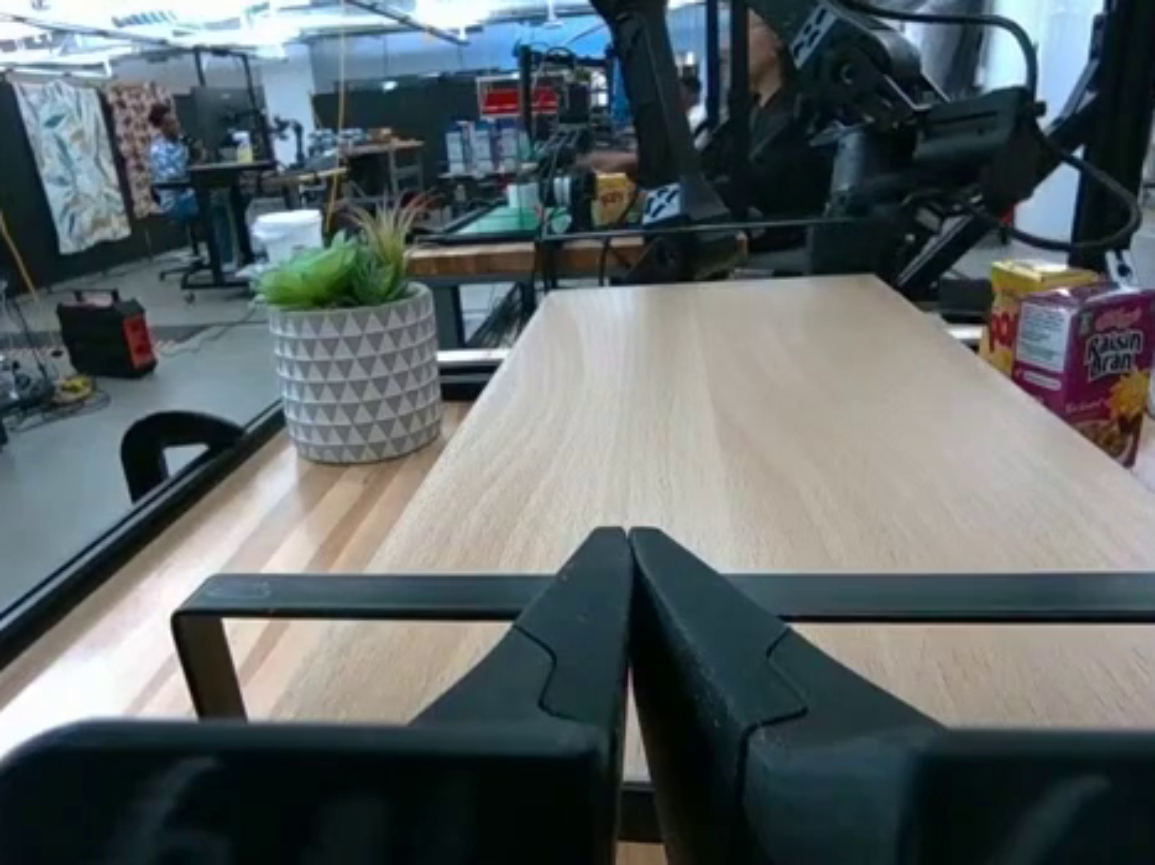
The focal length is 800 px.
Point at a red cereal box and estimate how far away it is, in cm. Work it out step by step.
Pixel: (1086, 324)
Opposite edges: (1014, 360), (1149, 379)
Size in pixels = √((1149 - 1014)² + (379 - 360)²) = 136 px
Real size ≈ 8.4 cm
Distance = focal length × real size / size in pixels = 800 × 8.4 / 136 = 49.4 cm
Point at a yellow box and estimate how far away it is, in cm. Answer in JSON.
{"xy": [1020, 275], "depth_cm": 55.2}
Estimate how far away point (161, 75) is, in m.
4.942
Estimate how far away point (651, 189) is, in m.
0.735
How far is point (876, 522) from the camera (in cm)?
19.9
